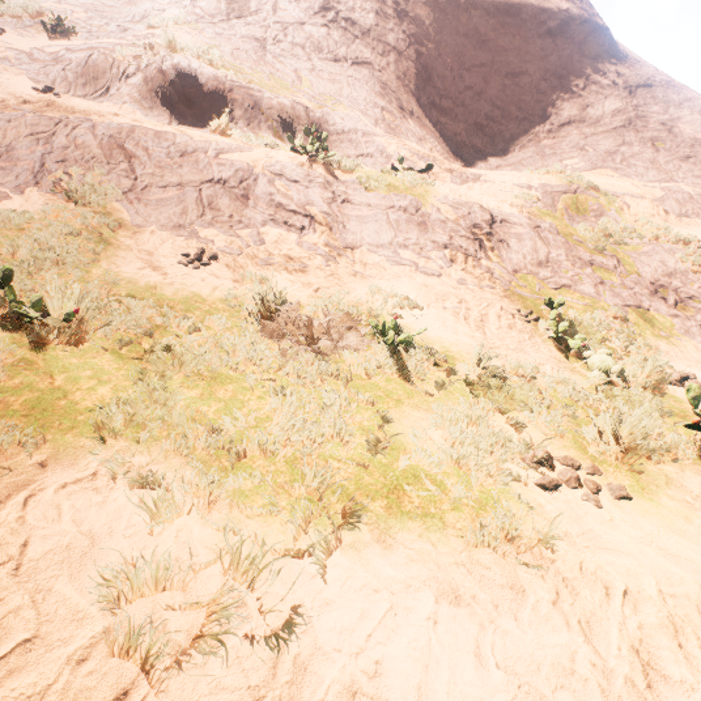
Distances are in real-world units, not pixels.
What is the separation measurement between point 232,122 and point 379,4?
26.7 feet

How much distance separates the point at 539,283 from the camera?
7.20 m

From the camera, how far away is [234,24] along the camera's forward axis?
454 inches

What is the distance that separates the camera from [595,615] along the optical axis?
6.93ft

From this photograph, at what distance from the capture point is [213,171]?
661 centimetres

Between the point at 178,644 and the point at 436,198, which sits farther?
the point at 436,198

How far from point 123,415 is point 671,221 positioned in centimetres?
1285

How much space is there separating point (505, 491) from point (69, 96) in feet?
34.9

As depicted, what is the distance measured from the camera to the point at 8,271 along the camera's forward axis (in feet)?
11.7

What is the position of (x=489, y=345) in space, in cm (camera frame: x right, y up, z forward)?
(178, 6, 531)

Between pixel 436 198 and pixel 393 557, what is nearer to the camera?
pixel 393 557

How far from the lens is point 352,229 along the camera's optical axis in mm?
6738

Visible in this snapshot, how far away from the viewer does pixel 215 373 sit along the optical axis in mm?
3504

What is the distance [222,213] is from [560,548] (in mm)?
5889

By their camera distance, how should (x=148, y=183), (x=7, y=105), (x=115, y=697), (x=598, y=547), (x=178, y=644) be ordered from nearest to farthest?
(x=115, y=697), (x=178, y=644), (x=598, y=547), (x=148, y=183), (x=7, y=105)

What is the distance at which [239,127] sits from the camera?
345 inches

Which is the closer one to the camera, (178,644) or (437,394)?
(178,644)

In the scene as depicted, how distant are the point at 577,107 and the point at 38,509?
17.8 metres

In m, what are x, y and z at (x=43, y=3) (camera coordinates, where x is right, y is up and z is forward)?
(-8.73, 9.90, 12.04)

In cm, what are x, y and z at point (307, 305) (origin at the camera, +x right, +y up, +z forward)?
(-52, 56, 520)

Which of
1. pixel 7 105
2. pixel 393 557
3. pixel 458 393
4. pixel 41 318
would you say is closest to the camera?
pixel 393 557

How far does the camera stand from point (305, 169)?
23.5ft

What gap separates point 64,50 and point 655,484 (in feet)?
42.2
